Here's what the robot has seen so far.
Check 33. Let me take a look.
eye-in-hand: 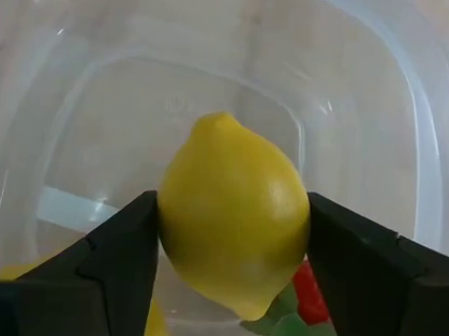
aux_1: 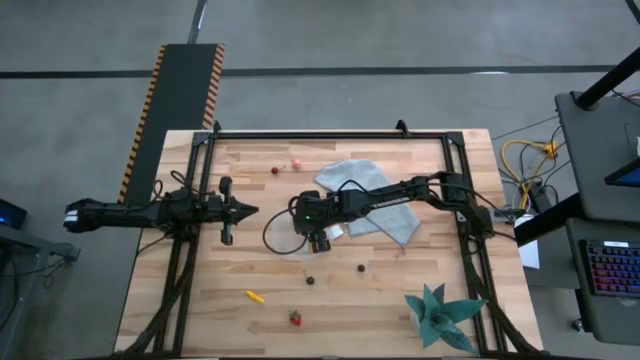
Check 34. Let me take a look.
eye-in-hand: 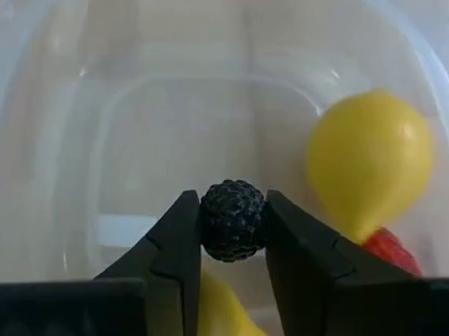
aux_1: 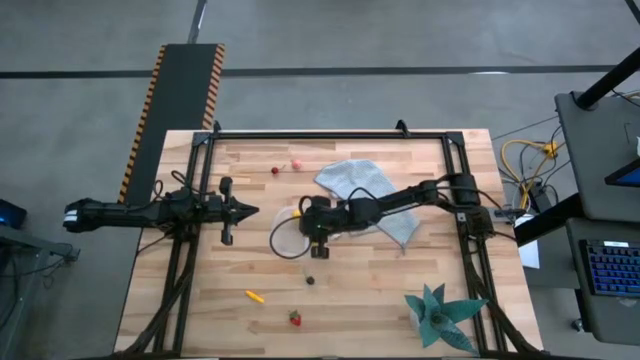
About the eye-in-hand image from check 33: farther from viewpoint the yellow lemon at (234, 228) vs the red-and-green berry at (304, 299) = red-and-green berry
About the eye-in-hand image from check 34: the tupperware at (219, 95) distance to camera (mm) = 169
